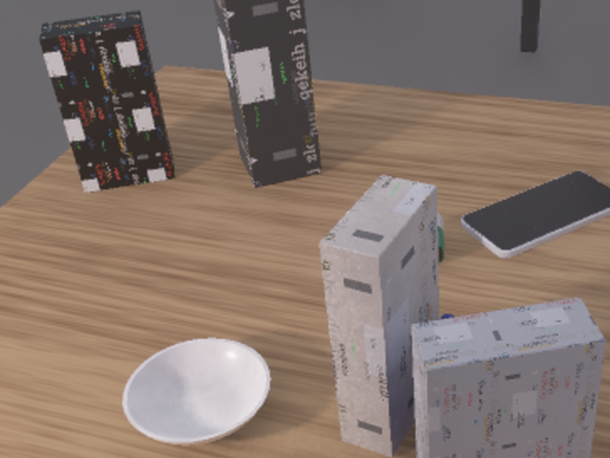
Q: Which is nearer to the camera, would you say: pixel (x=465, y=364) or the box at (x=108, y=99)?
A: Pixel (x=465, y=364)
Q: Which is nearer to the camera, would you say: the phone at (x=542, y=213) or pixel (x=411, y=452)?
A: Pixel (x=411, y=452)
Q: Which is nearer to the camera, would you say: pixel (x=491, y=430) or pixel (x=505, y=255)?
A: Pixel (x=491, y=430)
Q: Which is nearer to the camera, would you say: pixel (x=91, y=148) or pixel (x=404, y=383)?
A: Pixel (x=404, y=383)
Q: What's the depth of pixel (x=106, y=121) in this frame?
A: 91.1cm
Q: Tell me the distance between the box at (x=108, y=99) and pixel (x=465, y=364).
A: 56.1cm
